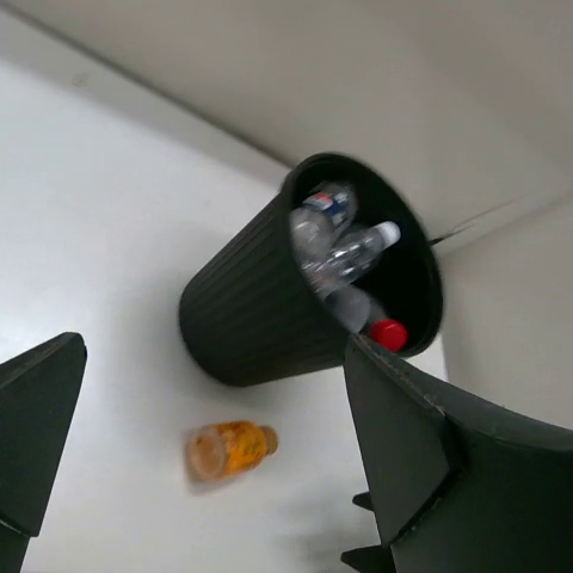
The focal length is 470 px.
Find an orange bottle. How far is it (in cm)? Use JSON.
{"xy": [222, 450], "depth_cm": 53.5}
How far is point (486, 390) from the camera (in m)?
0.94
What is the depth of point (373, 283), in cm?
59.0
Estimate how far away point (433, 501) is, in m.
0.08
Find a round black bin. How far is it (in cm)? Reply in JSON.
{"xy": [254, 325], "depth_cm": 50.5}
